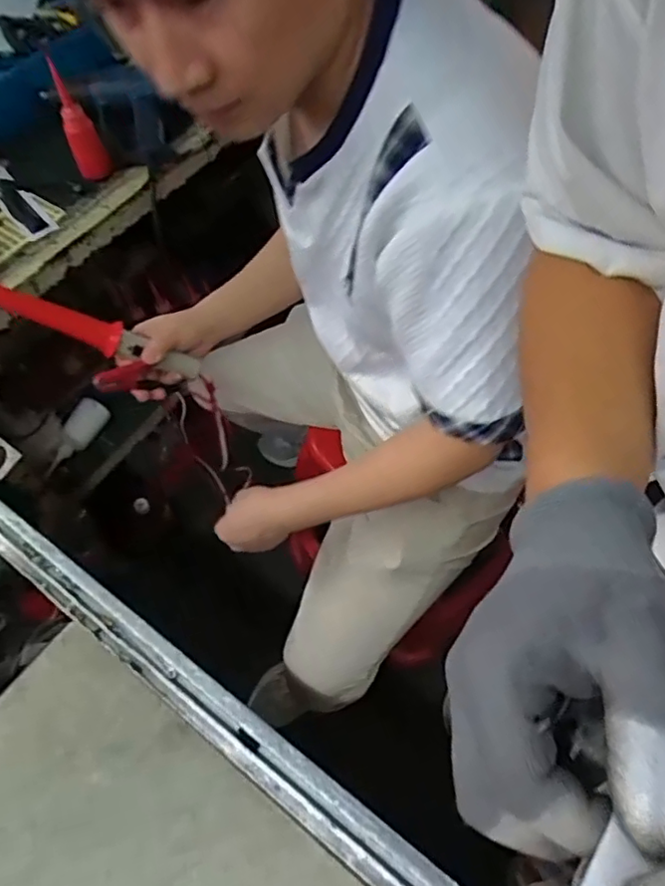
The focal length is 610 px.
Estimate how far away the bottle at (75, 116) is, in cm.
90.5
